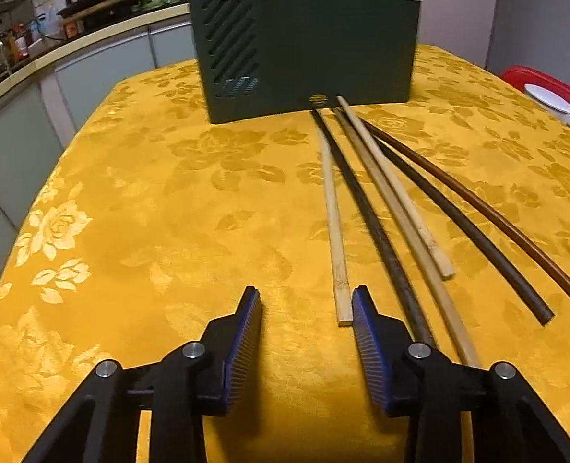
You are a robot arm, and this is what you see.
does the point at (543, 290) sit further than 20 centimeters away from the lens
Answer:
Nope
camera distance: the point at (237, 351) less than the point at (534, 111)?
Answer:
Yep
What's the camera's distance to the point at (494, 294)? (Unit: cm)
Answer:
The point at (494, 294) sits about 12.2 centimeters away.
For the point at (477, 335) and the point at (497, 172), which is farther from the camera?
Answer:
The point at (497, 172) is deeper.
